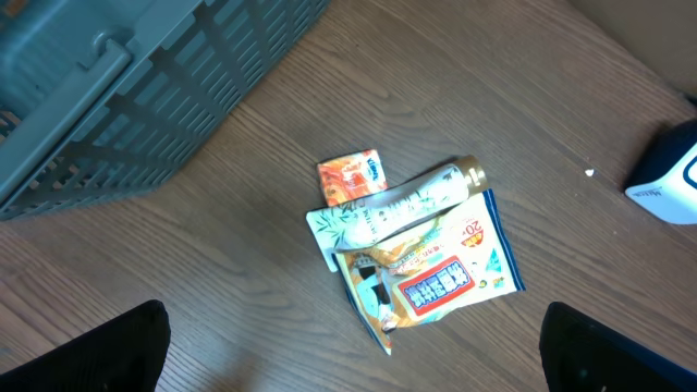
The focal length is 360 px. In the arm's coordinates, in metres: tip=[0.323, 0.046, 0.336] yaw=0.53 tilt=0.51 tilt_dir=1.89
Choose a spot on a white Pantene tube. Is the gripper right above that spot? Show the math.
White Pantene tube: at (350, 224)
Going straight down, the gripper lands at: (317, 235)
Gap right in the picture ≈ 0.038 m
Gap up in the picture ≈ 0.014 m
Picture right, in the arm's axes = (cos(yaw), sin(yaw)) = (cos(0.53), sin(0.53)) = (0.863, 0.506)
Picture up, in the arm's axes = (-sin(yaw), cos(yaw)) = (-0.506, 0.863)
Move = gap right × picture right + gap up × picture up = 0.038 × (0.863, 0.506) + 0.014 × (-0.506, 0.863) = (0.026, 0.031) m
New position = tip + move = (0.323, 0.046) + (0.026, 0.031) = (0.349, 0.077) m
Length of the move = √(0.026² + 0.031²) = 0.040 m
Lined up (within 0.02 m)? 0.040 ≥ 0.02, so no
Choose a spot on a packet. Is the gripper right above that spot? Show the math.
Packet: at (441, 267)
Going straight down, the gripper lands at: (317, 235)
Gap right in the picture ≈ 0.148 m
Gap up in the picture ≈ -0.037 m
Picture right, in the arm's axes = (cos(yaw), sin(yaw)) = (cos(0.53), sin(0.53)) = (0.863, 0.506)
Picture up, in the arm's axes = (-sin(yaw), cos(yaw)) = (-0.506, 0.863)
Move = gap right × picture right + gap up × picture up = 0.148 × (0.863, 0.506) + (-0.037) × (-0.506, 0.863) = (0.146, 0.043) m
New position = tip + move = (0.323, 0.046) + (0.146, 0.043) = (0.469, 0.089) m
Length of the move = √(0.146² + 0.043²) = 0.152 m
Lined up (within 0.02 m)? 0.152 ≥ 0.02, so no
